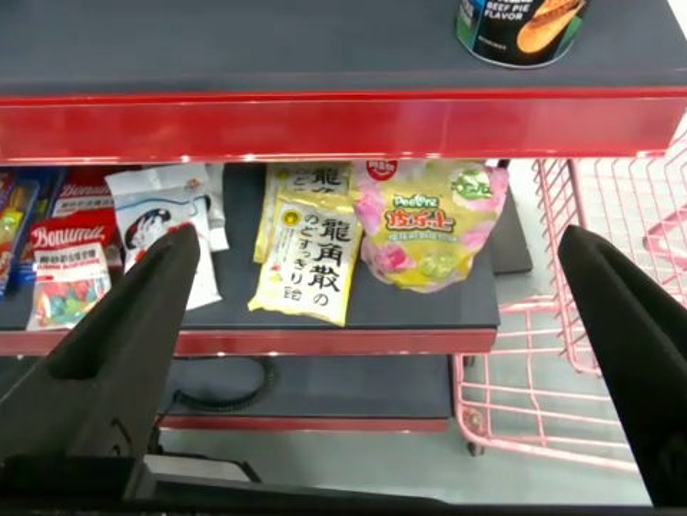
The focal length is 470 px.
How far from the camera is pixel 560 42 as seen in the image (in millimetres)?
242

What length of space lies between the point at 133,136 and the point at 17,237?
0.55m

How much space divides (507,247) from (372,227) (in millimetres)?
742

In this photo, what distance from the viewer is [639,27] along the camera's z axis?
265 millimetres

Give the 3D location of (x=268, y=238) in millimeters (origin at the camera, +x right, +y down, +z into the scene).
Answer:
(-109, -27, 670)

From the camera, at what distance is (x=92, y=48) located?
267mm

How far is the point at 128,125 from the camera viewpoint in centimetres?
25.9

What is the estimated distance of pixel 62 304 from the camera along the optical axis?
0.64 m

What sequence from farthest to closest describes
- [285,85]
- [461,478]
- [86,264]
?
[461,478], [86,264], [285,85]

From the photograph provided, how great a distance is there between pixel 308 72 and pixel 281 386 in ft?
2.76

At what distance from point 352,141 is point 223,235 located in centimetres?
44.0

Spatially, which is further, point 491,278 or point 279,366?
point 279,366

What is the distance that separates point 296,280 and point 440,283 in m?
0.20

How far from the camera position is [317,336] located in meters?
0.64

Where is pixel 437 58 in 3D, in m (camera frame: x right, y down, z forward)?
(0.051, -0.109, 0.254)

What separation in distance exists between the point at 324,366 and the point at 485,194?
24.27 inches

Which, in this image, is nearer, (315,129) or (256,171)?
(315,129)

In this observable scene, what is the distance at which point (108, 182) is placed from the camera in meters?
0.67

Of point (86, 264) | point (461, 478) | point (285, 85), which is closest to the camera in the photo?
point (285, 85)

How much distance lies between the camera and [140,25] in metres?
0.28

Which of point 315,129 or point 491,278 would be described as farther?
point 491,278

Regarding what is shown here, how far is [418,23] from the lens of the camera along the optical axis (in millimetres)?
269

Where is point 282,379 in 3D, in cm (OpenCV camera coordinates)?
(-13.2, 26.1, 99.9)
